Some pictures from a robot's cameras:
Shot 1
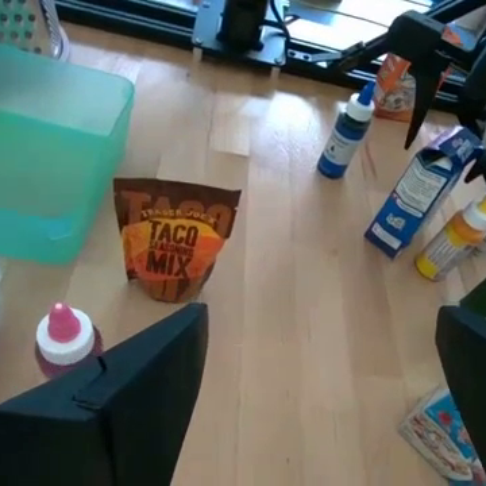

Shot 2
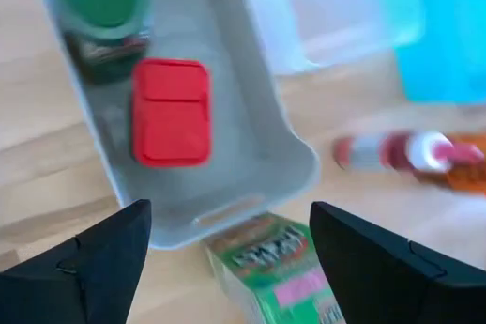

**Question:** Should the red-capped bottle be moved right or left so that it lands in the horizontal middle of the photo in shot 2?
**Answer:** Left

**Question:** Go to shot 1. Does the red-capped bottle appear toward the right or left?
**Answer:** Left

